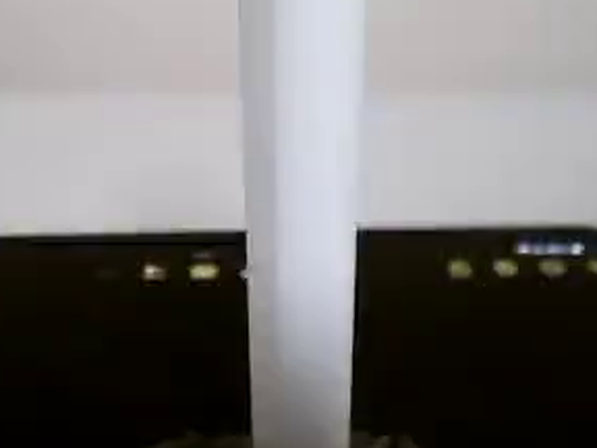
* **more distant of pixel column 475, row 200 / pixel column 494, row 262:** pixel column 475, row 200
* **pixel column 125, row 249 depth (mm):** 170
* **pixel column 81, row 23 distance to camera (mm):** 247
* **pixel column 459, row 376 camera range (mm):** 145
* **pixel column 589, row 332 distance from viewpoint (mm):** 158
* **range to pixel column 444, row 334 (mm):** 155
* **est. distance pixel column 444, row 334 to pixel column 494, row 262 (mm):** 29
